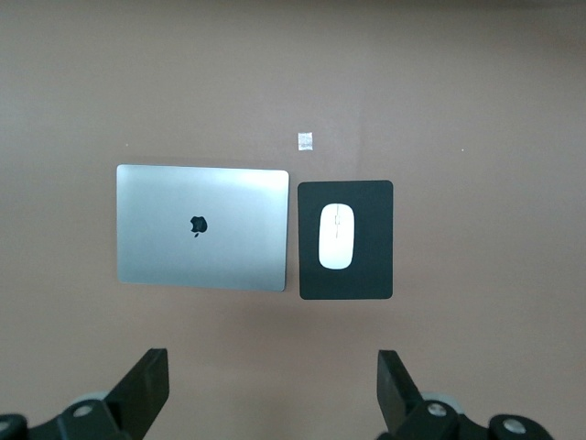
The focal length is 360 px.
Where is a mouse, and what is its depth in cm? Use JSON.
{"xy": [337, 236], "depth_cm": 61.9}
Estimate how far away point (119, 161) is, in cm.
62.9
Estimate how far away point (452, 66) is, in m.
0.584
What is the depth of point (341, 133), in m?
0.603
